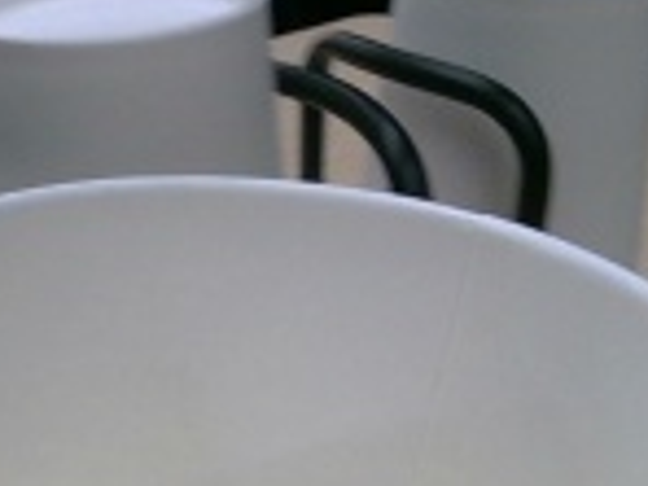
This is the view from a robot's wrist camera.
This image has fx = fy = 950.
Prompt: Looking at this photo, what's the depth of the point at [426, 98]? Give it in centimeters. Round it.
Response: 21 centimeters

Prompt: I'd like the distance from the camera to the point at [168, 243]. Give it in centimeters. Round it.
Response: 9 centimeters

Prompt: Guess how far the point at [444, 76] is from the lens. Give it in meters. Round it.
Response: 0.20 meters

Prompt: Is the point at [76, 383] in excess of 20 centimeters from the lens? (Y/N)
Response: N

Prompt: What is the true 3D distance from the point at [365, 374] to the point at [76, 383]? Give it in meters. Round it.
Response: 0.03 meters

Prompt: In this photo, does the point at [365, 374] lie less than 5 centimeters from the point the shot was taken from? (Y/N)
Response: N

